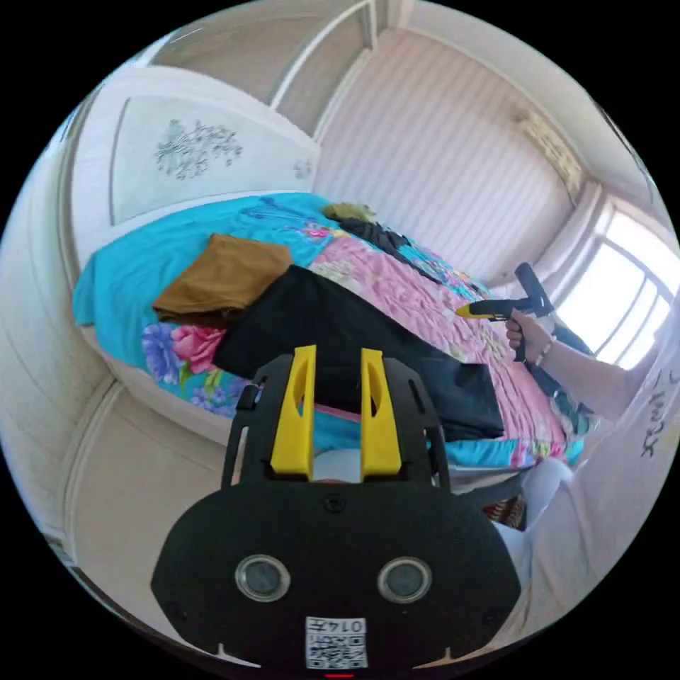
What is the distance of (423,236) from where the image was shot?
1.919 meters

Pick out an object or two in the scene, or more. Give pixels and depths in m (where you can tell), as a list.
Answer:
- white headboard (184, 155)
- bed (127, 262)
- black pants (354, 347)
- folded brown garment (220, 276): 0.366 m

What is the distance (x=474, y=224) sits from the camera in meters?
1.664

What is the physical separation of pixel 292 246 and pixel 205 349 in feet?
1.740

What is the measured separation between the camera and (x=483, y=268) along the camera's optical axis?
2.006 meters

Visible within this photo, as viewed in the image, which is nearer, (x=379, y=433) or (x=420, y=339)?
(x=379, y=433)

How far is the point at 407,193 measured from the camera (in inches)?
64.10

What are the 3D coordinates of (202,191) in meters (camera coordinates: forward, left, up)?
(0.536, 0.573, 0.637)

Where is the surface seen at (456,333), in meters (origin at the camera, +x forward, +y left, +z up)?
(0.694, -0.436, 0.052)

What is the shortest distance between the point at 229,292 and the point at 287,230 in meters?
0.583

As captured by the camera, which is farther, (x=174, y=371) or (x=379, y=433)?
(x=174, y=371)

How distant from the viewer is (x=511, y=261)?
1.830 metres

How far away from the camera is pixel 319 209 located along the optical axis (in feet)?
4.189

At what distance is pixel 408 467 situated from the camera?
60 millimetres

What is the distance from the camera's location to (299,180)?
1.330 metres

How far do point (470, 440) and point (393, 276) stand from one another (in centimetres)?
66.5

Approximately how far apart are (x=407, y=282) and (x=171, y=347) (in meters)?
0.844

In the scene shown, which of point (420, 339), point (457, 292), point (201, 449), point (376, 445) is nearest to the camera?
point (376, 445)
